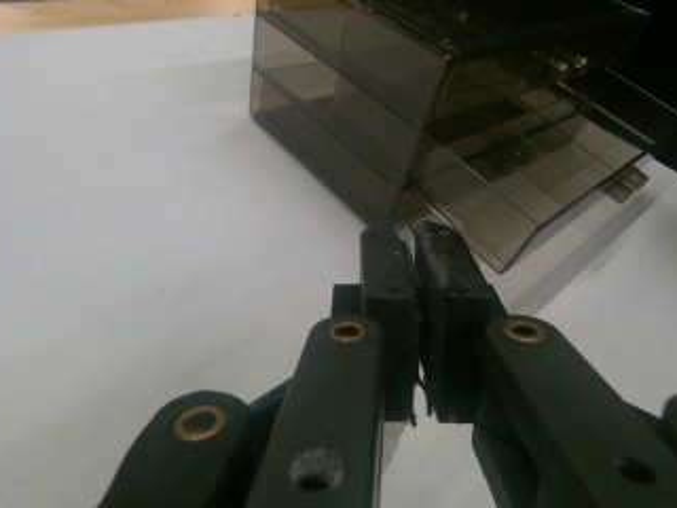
Operator: Relative to the camera, is the surface at [312, 81] farther off than the surface at [428, 32]? True or false?
Robot: True.
Operator: Relative to the camera, is the surface at [15, 443] farther off than the surface at [172, 269]? True or false?
Robot: False.
Operator: Relative to the camera, is the surface at [22, 111] farther off than the box at [438, 96]? True or false?
Robot: True.
Operator: Relative to the camera, is the surface at [49, 176] farther off than the surface at [127, 41]? True or false?
Robot: False.
